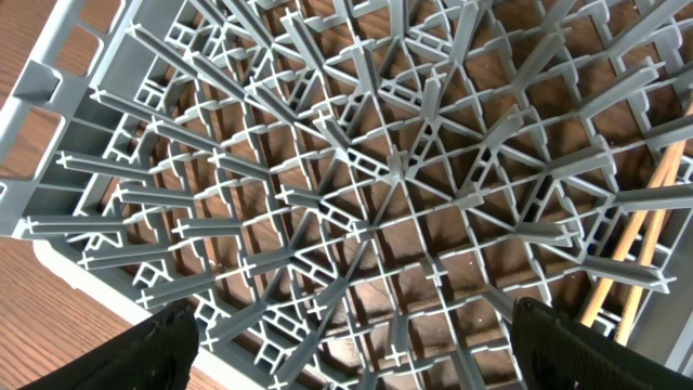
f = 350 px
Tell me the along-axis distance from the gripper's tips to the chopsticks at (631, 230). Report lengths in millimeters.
143mm.
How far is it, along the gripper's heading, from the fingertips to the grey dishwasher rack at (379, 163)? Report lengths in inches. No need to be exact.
8in.
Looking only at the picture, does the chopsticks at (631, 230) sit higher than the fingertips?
Yes.
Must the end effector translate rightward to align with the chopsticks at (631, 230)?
Yes.
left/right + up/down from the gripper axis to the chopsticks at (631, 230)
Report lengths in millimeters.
Right 203mm, then down 60mm.
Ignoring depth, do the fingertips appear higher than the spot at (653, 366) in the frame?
Yes.
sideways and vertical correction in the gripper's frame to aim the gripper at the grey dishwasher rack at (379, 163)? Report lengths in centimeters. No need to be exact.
Right 3cm, then down 4cm.
